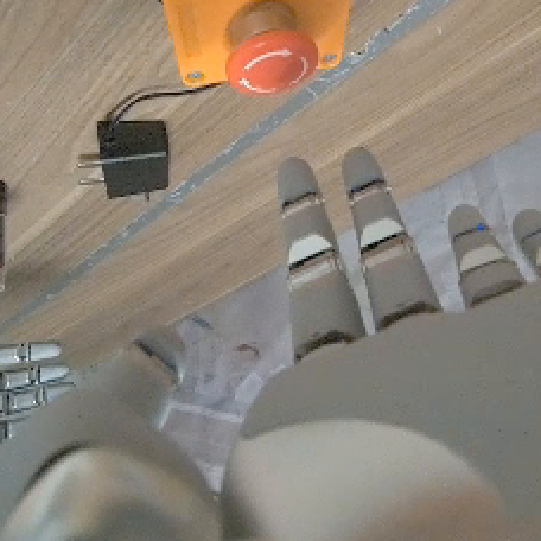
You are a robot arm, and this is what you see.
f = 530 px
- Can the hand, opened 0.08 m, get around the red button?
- Yes
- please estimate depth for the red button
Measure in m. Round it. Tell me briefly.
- 0.21 m.
